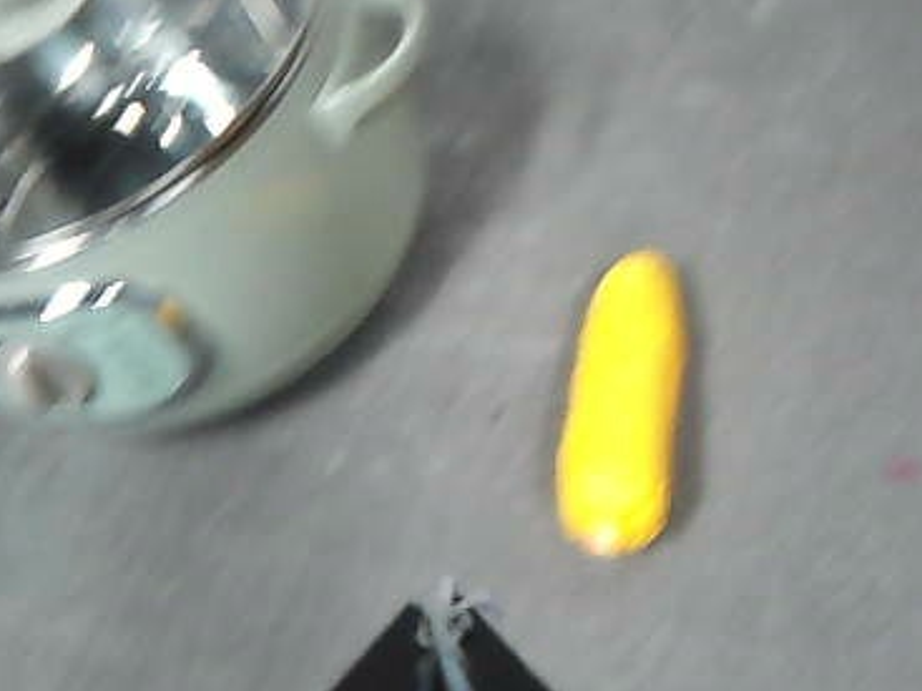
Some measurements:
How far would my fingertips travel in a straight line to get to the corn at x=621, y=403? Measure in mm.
295
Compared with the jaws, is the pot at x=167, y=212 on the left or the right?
left
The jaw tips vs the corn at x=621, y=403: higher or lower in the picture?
lower
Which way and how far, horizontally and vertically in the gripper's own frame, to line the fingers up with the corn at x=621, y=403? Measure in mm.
65 to the right, then 77 down
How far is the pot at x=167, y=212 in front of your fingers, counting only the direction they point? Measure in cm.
29
